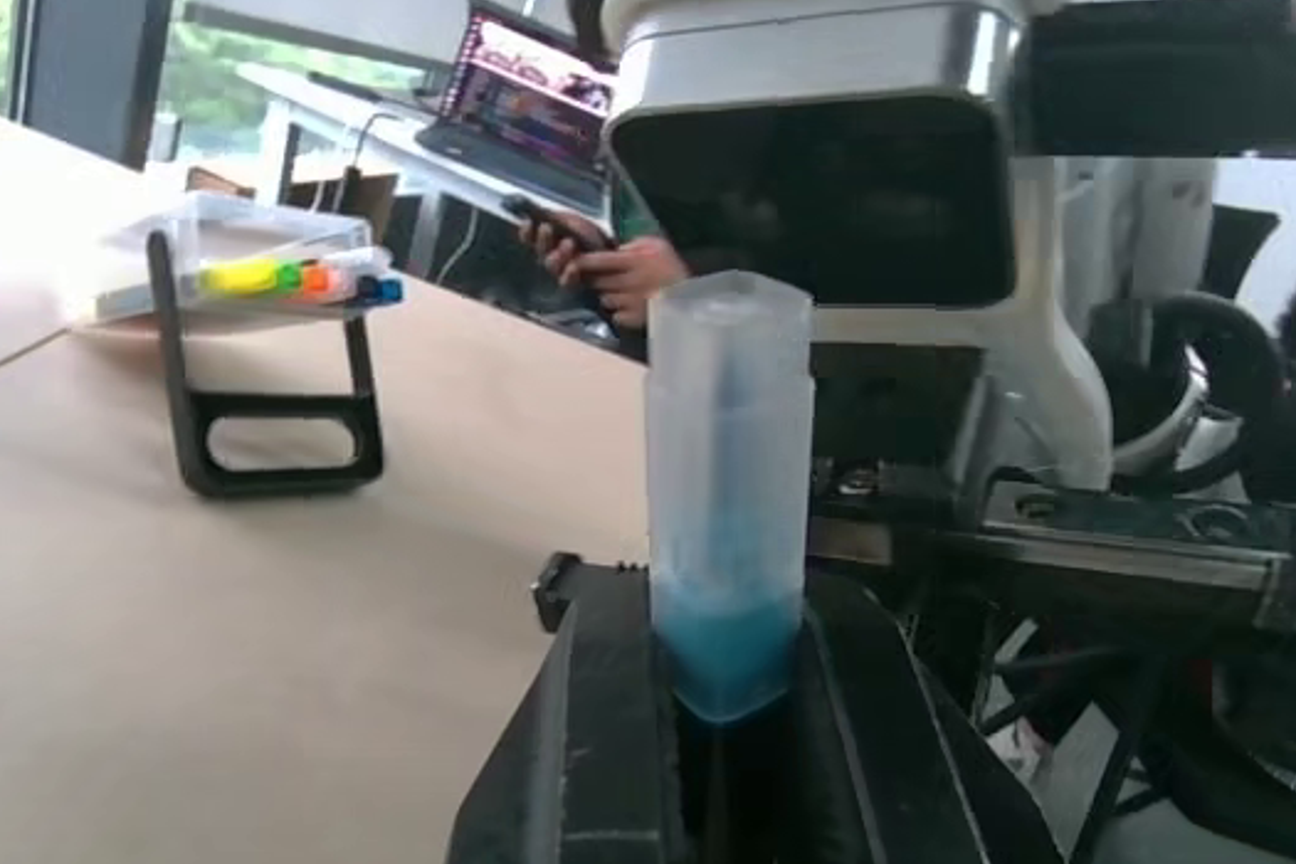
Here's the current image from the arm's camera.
Question: Need depth of the blue-capped pen at pixel [724, 499] from the camera. (in inches) Roughly is fine. Just the number.
Answer: 3

